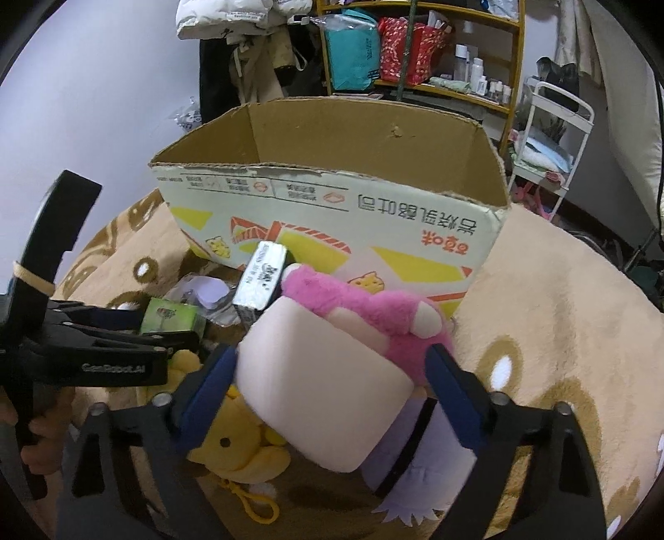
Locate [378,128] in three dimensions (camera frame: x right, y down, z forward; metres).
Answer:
(0.045, -0.139, 0.210)

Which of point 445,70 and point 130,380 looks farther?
point 445,70

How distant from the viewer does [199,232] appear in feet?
0.647

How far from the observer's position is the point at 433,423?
108mm

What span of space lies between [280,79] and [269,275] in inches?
41.58

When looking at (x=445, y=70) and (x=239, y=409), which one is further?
(x=445, y=70)

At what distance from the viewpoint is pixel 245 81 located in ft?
2.460

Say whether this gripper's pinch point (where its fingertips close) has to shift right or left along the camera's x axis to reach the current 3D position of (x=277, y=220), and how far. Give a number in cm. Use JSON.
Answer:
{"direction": "left", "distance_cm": 3.3}

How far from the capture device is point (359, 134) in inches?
8.75

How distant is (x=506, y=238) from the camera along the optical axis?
23.2cm

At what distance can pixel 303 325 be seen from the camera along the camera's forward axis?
98mm

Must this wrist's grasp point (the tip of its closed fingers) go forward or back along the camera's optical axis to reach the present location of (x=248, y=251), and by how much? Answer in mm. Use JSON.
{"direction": "forward", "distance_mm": 59}

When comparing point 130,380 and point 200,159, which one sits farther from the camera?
point 200,159

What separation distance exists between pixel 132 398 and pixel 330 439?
0.207m

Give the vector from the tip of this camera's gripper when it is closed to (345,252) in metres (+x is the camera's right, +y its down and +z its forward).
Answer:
(0.007, -0.050, 0.019)

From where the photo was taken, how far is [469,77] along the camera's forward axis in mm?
592

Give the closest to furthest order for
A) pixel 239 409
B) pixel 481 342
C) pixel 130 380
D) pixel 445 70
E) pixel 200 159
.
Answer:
pixel 130 380 → pixel 239 409 → pixel 481 342 → pixel 200 159 → pixel 445 70

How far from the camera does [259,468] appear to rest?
0.118 metres

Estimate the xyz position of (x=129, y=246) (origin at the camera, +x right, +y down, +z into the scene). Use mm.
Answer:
(-284, -41, 277)

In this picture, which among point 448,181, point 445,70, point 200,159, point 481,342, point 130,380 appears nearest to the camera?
point 130,380

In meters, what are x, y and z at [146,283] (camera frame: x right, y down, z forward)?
(-0.205, 0.009, 0.230)

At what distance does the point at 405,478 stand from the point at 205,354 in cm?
17.1

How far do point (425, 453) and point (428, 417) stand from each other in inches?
0.80

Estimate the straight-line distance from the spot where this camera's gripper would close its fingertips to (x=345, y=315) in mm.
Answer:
21

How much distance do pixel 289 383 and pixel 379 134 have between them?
0.736 feet

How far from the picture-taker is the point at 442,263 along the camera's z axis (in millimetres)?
125

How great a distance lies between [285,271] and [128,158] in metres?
1.183
